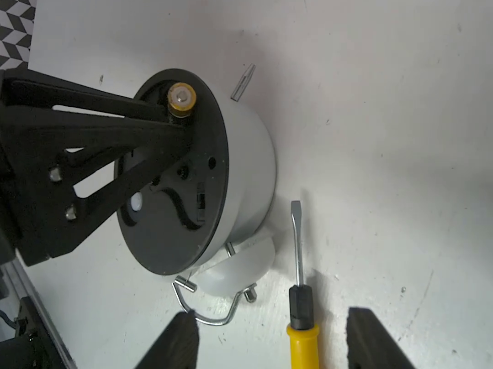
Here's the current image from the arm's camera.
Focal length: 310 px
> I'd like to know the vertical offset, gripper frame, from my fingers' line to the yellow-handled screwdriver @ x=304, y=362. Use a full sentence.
In the wrist view, the vertical jog that puts the tool tip in line with the yellow-handled screwdriver @ x=304, y=362 is 0.080 m down.
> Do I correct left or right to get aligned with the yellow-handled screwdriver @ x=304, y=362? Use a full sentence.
To grasp the yellow-handled screwdriver @ x=304, y=362, the jaws have to slide right.
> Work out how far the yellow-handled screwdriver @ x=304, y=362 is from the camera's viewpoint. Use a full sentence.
The distance between the camera and the yellow-handled screwdriver @ x=304, y=362 comes out to 0.159 m.
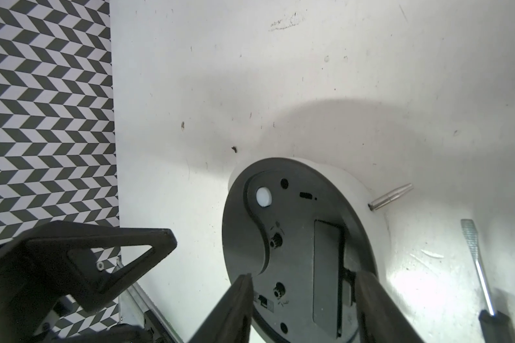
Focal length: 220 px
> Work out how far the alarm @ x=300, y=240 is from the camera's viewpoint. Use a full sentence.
The distance between the camera and the alarm @ x=300, y=240 comes out to 0.119 m.
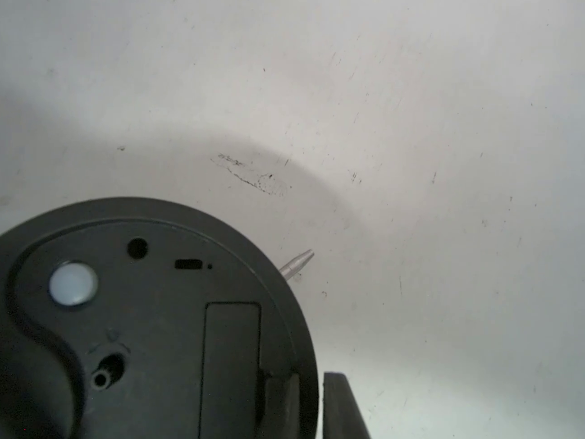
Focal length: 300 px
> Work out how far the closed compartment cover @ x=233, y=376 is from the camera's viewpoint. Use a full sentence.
The distance between the camera and the closed compartment cover comes out to 0.096 m.
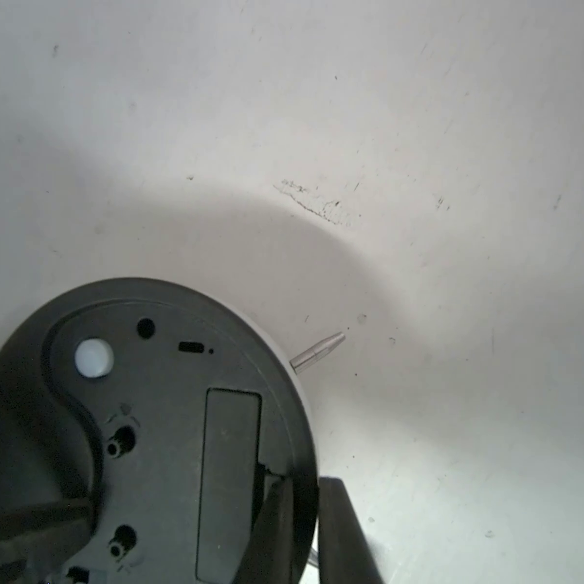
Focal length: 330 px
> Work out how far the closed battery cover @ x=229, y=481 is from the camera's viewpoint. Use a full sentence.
The distance between the camera and the closed battery cover comes out to 0.098 m.
